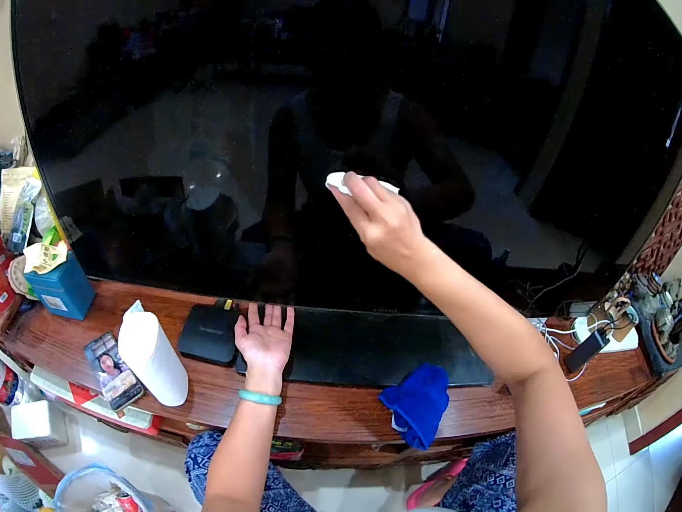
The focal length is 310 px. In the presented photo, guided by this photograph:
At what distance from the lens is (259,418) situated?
384 mm

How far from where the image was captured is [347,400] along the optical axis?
481mm

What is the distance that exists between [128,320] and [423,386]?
18.86 inches

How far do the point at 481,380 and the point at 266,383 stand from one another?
412 mm

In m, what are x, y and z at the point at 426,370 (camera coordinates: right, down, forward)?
(0.158, 0.207, 0.515)

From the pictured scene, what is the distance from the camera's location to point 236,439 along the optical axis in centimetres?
36.1

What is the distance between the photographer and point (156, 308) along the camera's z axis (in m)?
0.55

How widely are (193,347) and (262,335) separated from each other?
0.14m

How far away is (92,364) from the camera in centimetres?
40.5

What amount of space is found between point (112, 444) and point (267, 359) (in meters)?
0.75

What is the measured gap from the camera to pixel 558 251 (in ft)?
2.58

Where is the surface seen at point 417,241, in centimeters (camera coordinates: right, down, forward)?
(8.7, -1.6, 33.7)

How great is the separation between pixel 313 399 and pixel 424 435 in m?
0.20

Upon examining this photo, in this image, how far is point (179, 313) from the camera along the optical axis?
21.40 inches

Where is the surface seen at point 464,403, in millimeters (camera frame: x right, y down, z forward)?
(240, 279, 501)

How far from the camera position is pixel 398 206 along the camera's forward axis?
1.052 feet

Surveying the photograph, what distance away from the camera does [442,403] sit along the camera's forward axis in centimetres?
47.0
